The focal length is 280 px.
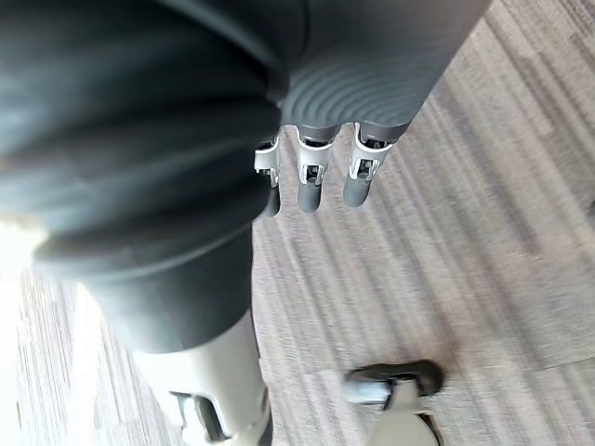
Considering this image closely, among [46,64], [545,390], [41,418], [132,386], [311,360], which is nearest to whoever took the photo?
[46,64]

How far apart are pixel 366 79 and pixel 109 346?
1.132m

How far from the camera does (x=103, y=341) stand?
0.947m

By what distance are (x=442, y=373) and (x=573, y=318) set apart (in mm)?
221

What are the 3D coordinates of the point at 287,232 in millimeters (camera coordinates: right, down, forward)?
(-6, -4, 654)

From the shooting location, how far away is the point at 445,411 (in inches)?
20.04

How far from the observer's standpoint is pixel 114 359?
2.996 ft

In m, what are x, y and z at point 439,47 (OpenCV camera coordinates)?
(0.039, -0.048, 0.073)

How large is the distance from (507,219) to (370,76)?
542 millimetres

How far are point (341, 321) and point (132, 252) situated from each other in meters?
0.587

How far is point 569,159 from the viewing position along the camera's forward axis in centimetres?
45.6

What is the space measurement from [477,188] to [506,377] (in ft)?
1.082

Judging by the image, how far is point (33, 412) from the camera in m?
1.159

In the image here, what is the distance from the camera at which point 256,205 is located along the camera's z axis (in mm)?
66

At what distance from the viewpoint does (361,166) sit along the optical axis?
0.152 meters

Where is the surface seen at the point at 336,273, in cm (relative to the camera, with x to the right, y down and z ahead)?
(9.8, 8.4, 60.1)

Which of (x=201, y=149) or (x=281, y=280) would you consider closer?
(x=201, y=149)

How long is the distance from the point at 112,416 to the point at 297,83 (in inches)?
46.94

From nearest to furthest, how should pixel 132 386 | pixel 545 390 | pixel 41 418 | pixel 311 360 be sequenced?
1. pixel 545 390
2. pixel 311 360
3. pixel 132 386
4. pixel 41 418

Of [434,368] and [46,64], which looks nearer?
[46,64]

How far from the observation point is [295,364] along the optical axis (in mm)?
629

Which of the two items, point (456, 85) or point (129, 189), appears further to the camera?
point (456, 85)

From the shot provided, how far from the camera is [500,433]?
18.62 inches
